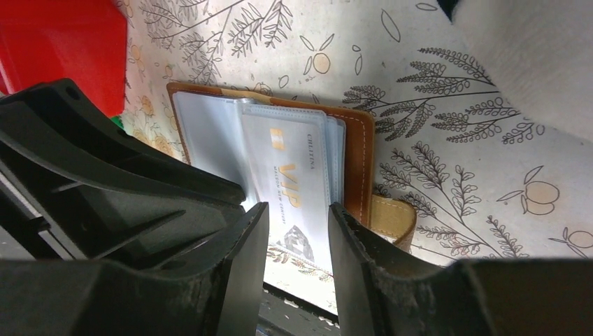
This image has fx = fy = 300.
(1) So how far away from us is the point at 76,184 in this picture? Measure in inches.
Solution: Somewhere near 5.4 inches.
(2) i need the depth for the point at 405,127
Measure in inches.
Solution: Somewhere near 4.9 inches.
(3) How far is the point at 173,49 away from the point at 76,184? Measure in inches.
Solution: Estimated: 4.4 inches.
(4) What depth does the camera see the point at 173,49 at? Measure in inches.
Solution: The point at 173,49 sits about 8.0 inches away.
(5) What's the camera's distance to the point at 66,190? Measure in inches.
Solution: Approximately 5.6 inches.
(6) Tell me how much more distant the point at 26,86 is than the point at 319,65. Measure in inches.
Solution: Looks like 2.4 inches.
